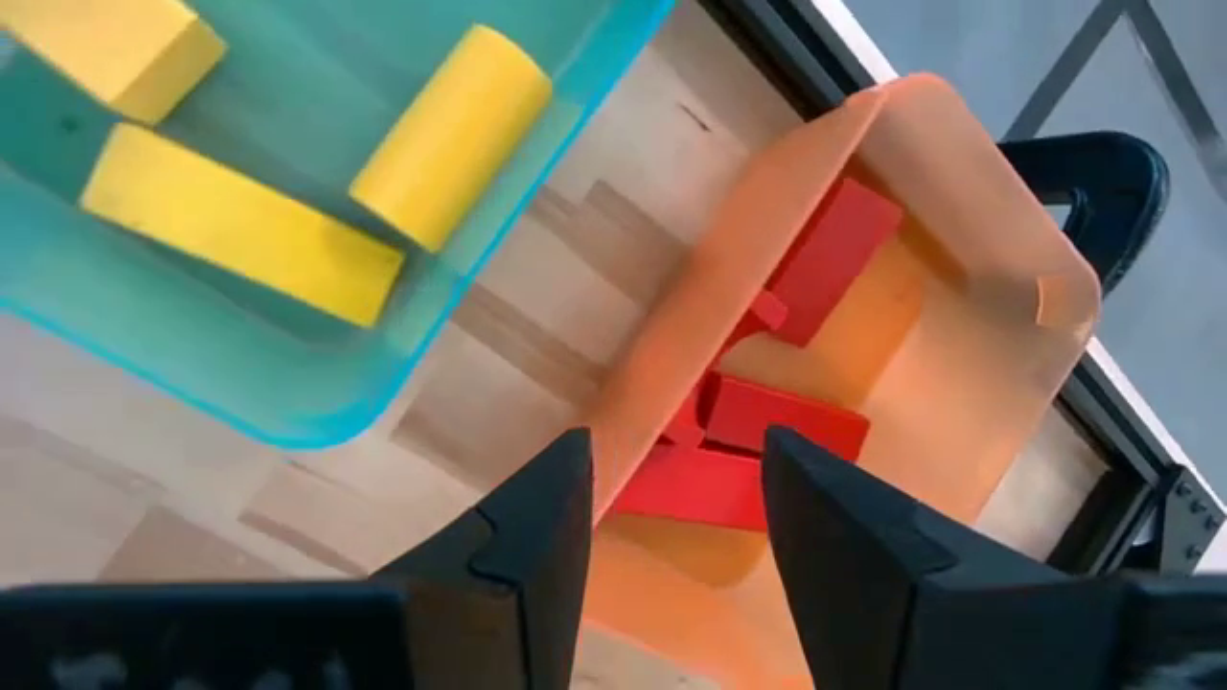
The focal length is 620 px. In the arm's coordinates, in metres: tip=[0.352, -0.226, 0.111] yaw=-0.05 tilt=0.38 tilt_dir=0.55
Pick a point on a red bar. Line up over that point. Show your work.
Red bar: pixel (752, 405)
Spot straight below the gripper: (550, 351)
Offset right in the image ~ 0.073 m
Offset up in the image ~ -0.021 m
Image right, in the arm's axes = (cos(yaw), sin(yaw)) = (cos(-0.05), sin(-0.05)) = (0.999, -0.050)
Image up, in the arm's axes = (-sin(yaw), cos(yaw)) = (0.050, 0.999)
Move = offset right * image right + offset up * image up = 0.073 * (0.999, -0.050) + (-0.021) * (0.050, 0.999) = (0.072, -0.025) m
Goal = tip + move = (0.352, -0.226) + (0.072, -0.025) = (0.424, -0.251) m
Length of the move = sqrt(0.072**2 + (-0.025)**2) = 0.076 m
Lined up before moving (within 0.02 m)? 0.076 >= 0.02, so no
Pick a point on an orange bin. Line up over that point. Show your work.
Orange bin: pixel (944, 351)
Spot straight below the gripper: (550, 351)
Offset right in the image ~ 0.168 m
Offset up in the image ~ -0.006 m
Image right, in the arm's axes = (cos(yaw), sin(yaw)) = (cos(-0.05), sin(-0.05)) = (0.999, -0.050)
Image up, in the arm's axes = (-sin(yaw), cos(yaw)) = (0.050, 0.999)
Move = offset right * image right + offset up * image up = 0.168 * (0.999, -0.050) + (-0.006) * (0.050, 0.999) = (0.168, -0.014) m
Goal = tip + move = (0.352, -0.226) + (0.168, -0.014) = (0.520, -0.240) m
Length of the move = sqrt(0.168**2 + (-0.014)**2) = 0.169 m
Lined up before moving (within 0.02 m)? 0.169 >= 0.02, so no
